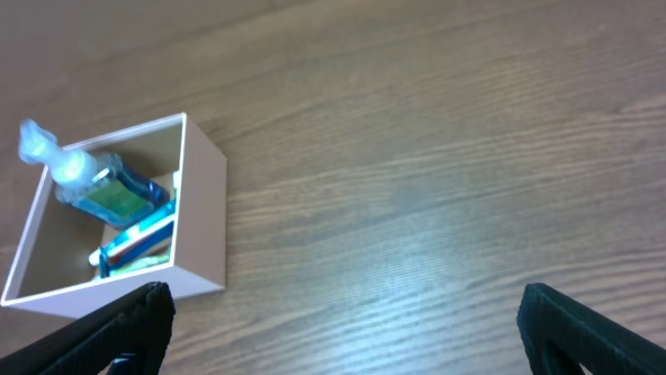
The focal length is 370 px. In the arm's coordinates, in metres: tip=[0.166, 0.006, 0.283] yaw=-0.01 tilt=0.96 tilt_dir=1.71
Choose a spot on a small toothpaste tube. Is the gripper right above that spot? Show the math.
Small toothpaste tube: pixel (144, 239)
Where the gripper would land: (403, 358)
Error right in the image: about -0.306 m
Error up in the image: about 0.130 m
Image right, in the arm's axes = (cos(yaw), sin(yaw)) = (cos(-0.01), sin(-0.01)) = (1.000, -0.010)
Image up, in the arm's axes = (-sin(yaw), cos(yaw)) = (0.010, 1.000)
Move = error right * image right + error up * image up = -0.306 * (1.000, -0.010) + 0.130 * (0.010, 1.000) = (-0.305, 0.133) m
Goal = tip + move = (0.166, 0.006) + (-0.305, 0.133) = (-0.139, 0.139) m
Distance to move = sqrt((-0.305)^2 + 0.133^2) = 0.333 m
Lined up (within 0.02 m)? 0.333 >= 0.02, so no
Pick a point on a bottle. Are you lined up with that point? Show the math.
Bottle: pixel (101, 188)
Where the gripper would land: (403, 358)
Error right in the image: about -0.326 m
Error up in the image: about 0.169 m
Image right, in the arm's axes = (cos(yaw), sin(yaw)) = (cos(-0.01), sin(-0.01)) = (1.000, -0.010)
Image up, in the arm's axes = (-sin(yaw), cos(yaw)) = (0.010, 1.000)
Move = error right * image right + error up * image up = -0.326 * (1.000, -0.010) + 0.169 * (0.010, 1.000) = (-0.324, 0.172) m
Goal = tip + move = (0.166, 0.006) + (-0.324, 0.172) = (-0.158, 0.178) m
Distance to move = sqrt((-0.324)^2 + 0.172^2) = 0.367 m
Lined up (within 0.02 m)? 0.367 >= 0.02, so no
